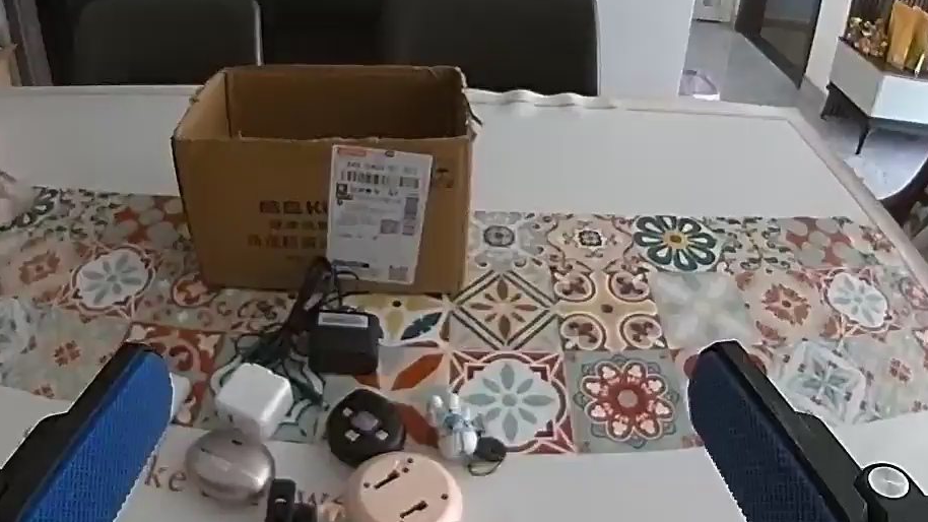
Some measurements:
Q: What is the distance between the camera and the white charger (mm)?
A: ~402 mm
Q: What's the z-distance of the toy located at <406, 502> from the camera (mm)?
A: ~332 mm
Q: Tell me if the box located at <254, 144> would slide into a 500 mm opening without touching the sides.
A: yes
